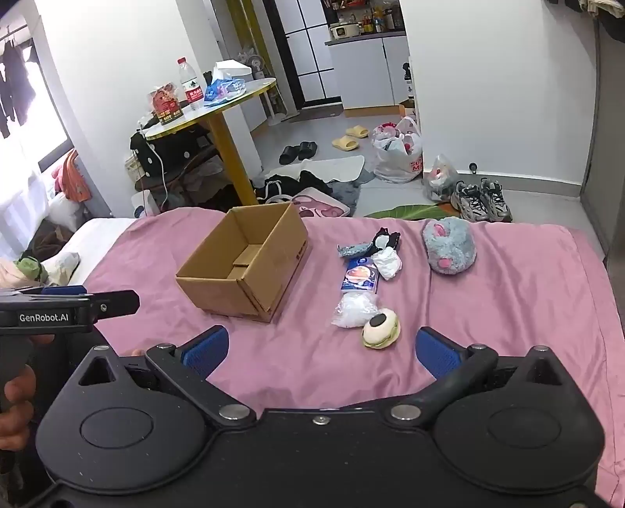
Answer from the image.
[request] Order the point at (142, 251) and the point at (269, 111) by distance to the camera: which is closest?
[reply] point at (142, 251)
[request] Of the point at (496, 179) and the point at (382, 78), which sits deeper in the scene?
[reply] point at (382, 78)
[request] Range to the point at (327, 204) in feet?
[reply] 4.3
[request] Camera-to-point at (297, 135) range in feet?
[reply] 7.8
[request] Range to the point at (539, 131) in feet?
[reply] 3.2
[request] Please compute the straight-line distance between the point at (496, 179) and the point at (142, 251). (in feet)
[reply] 4.9
